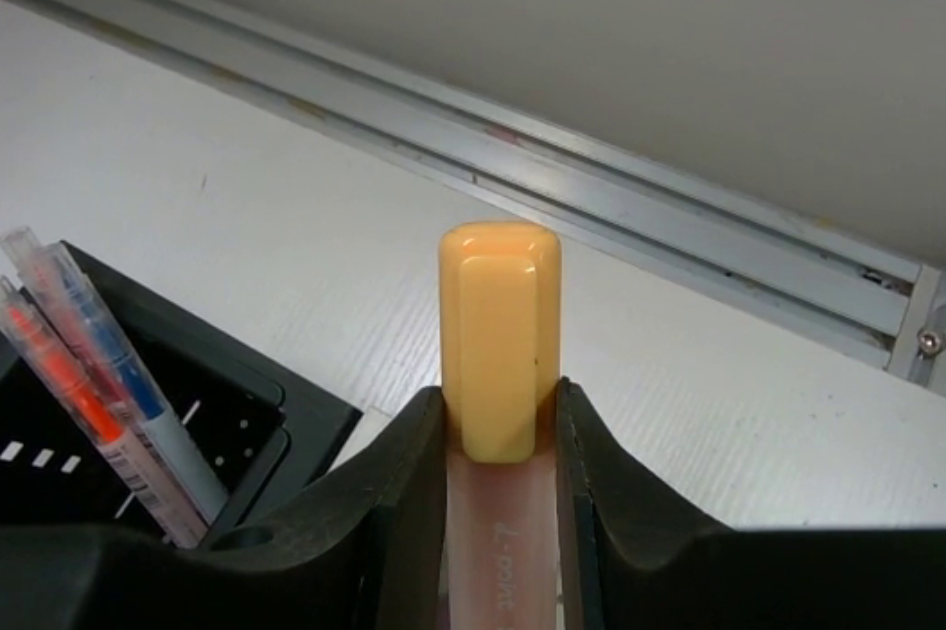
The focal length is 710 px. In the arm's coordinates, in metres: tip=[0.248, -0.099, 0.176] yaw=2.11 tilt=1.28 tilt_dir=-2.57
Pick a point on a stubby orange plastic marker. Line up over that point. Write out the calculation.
Stubby orange plastic marker: at (499, 268)
Going straight down, the gripper lands at: (504, 402)
Error right in the image ≈ 0.002 m
Error up in the image ≈ 0.017 m
Image right, in the arm's axes = (cos(yaw), sin(yaw)) = (cos(2.11), sin(2.11)) = (-0.513, 0.858)
Image up, in the arm's axes = (-sin(yaw), cos(yaw)) = (-0.858, -0.513)
Move = error right × image right + error up × image up = 0.002 × (-0.513, 0.858) + 0.017 × (-0.858, -0.513) = (-0.016, -0.007) m
Goal = tip + move = (0.248, -0.099) + (-0.016, -0.007) = (0.232, -0.106) m
Length of the move = √((-0.016)² + (-0.007)²) = 0.017 m
Lined up before the move (within 0.02 m)? 0.017 < 0.02, so yes
